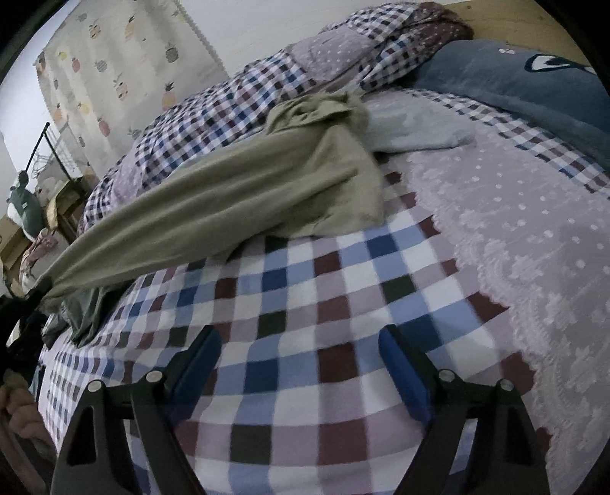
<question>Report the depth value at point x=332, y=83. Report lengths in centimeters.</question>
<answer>53.8 cm</answer>
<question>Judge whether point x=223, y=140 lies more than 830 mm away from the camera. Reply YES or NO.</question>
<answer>NO</answer>
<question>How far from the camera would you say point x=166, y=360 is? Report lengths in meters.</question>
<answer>0.167 m</answer>
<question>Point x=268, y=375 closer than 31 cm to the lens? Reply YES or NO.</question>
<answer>YES</answer>
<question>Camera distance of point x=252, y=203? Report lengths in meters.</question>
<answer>0.207 m</answer>
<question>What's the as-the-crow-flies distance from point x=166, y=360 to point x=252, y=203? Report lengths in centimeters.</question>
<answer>16.3 cm</answer>
